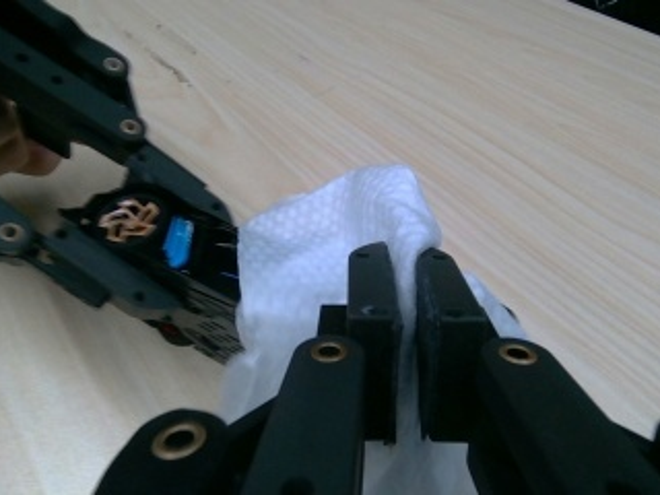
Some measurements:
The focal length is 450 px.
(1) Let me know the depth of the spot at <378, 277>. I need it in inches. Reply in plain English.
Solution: Estimated at 3.4 in.
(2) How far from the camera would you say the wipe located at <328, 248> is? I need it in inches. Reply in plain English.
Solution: I'd estimate 4.5 in.
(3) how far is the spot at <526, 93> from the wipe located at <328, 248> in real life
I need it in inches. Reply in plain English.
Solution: Best guess: 9.7 in.
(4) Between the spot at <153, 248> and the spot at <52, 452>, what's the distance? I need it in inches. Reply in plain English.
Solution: My estimate is 3.4 in.
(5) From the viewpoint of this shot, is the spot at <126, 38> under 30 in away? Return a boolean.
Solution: True
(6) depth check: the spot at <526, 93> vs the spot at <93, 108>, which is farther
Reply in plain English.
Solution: The spot at <526, 93> is farther.
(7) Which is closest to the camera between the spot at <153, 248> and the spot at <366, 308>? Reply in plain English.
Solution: Looks like the spot at <366, 308>.
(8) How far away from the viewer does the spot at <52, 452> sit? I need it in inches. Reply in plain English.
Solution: It's about 6.2 in away.
